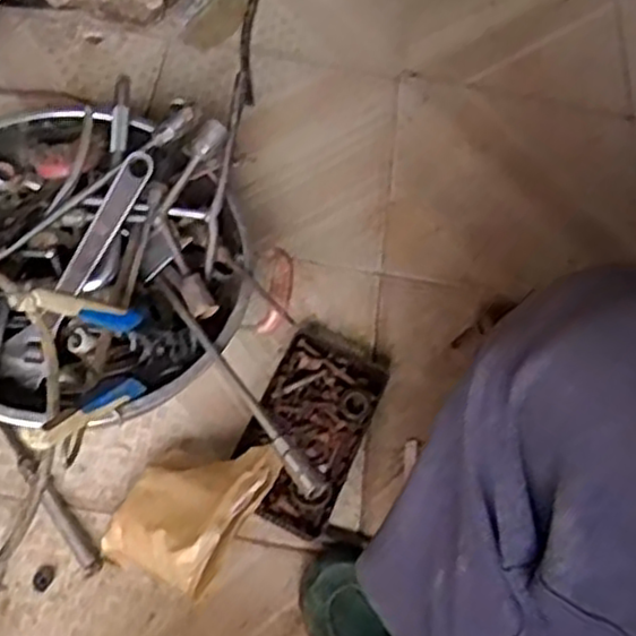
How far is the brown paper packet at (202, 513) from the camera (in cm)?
64.6
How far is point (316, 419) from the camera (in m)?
0.746
